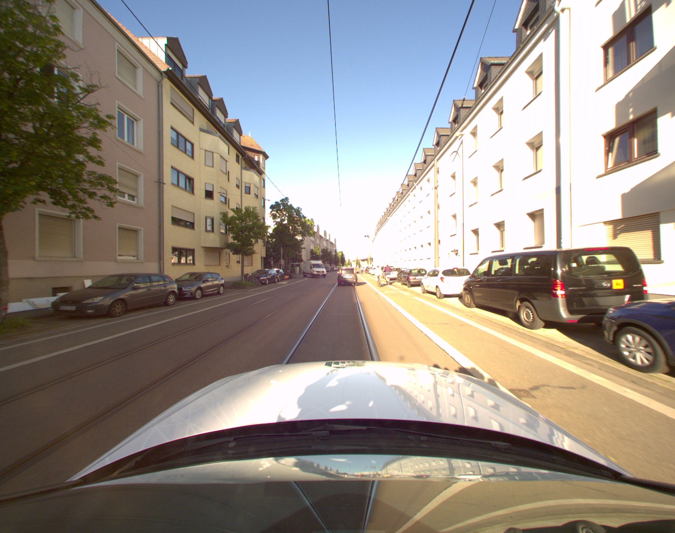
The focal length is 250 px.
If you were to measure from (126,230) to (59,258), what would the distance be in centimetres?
371

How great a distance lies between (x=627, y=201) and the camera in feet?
23.9

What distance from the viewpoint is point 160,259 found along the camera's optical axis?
15.8 metres

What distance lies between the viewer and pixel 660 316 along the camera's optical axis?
3.39 m

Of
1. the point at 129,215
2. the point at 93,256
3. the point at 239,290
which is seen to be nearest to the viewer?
the point at 93,256

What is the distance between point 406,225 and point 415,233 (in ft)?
16.7

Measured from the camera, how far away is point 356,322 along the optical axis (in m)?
6.94

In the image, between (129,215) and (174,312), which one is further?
(129,215)

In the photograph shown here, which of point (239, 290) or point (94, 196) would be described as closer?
point (94, 196)

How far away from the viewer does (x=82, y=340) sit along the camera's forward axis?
5.64 meters

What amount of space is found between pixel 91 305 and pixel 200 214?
13755mm

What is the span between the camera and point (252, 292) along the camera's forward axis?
54.6 feet

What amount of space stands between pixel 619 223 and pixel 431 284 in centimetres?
684

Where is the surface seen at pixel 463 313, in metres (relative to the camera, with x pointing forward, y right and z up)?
(8.43, 4.06, -1.61)

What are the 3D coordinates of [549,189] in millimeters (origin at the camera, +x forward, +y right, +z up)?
(9875, 8095, 2924)

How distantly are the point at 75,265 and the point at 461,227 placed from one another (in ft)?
69.6

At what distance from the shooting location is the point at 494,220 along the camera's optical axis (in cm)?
1358

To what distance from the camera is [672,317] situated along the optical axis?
3279 mm

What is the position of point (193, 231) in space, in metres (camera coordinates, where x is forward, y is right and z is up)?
(19.41, -11.43, 2.52)

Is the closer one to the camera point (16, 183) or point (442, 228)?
point (16, 183)

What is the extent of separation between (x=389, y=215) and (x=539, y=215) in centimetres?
3611

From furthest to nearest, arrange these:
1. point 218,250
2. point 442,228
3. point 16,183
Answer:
1. point 218,250
2. point 442,228
3. point 16,183

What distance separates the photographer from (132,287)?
31.5 feet
